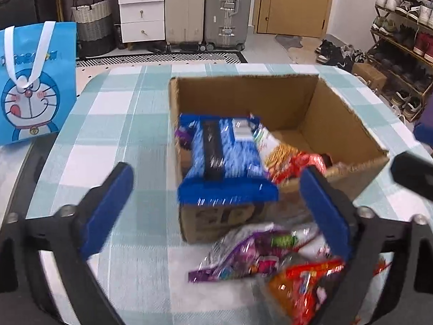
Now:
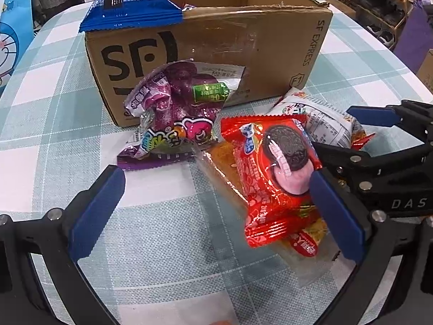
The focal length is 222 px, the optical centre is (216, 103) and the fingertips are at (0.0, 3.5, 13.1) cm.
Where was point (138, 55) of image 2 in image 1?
[229, 213]
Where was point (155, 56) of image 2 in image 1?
[243, 213]
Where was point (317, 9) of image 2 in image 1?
[378, 159]
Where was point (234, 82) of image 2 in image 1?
[302, 234]
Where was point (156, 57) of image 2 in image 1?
[244, 213]
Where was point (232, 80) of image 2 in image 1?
[302, 231]
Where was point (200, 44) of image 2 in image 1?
[283, 204]
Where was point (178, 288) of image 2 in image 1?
out of view
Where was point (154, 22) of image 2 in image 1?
[250, 197]
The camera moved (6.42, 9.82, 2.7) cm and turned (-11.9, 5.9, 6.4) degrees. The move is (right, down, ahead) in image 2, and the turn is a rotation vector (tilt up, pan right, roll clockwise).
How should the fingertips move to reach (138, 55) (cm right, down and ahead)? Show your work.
Same point in image 1: (229, 213)
Lens distortion: too large to triangulate
Depth ≈ 17.0 cm
Right of the camera ≈ -6.4 cm
Down from the camera ≈ -4.0 cm
Offset = (right, down, depth) - fingertips = (-6.4, -4.0, 17.0) - (0.0, 3.5, 13.1) = (-6.4, -7.5, 3.9) cm
Would closing now pinch that exact spot? no
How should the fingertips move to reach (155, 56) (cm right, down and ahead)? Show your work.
Same point in image 1: (243, 213)
Lens distortion: too large to triangulate
Depth ≈ 17.7 cm
Right of the camera ≈ -5.1 cm
Down from the camera ≈ -3.9 cm
Offset = (right, down, depth) - fingertips = (-5.1, -3.9, 17.7) - (0.0, 3.5, 13.1) = (-5.1, -7.4, 4.6) cm
Would closing now pinch that exact spot? no
